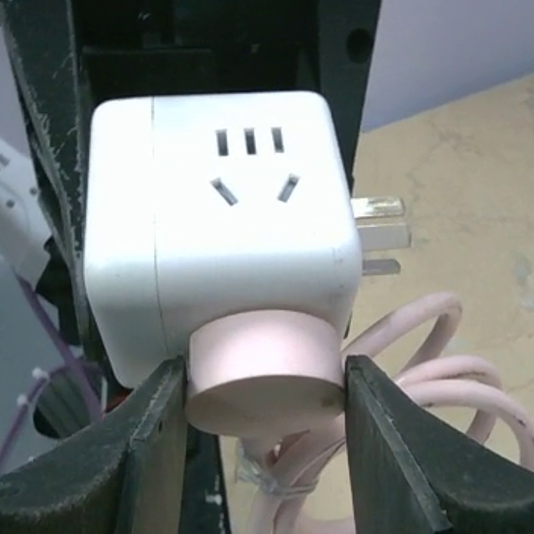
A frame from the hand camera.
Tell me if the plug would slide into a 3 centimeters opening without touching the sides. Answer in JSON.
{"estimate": false}

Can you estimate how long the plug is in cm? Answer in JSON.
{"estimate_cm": 7.8}

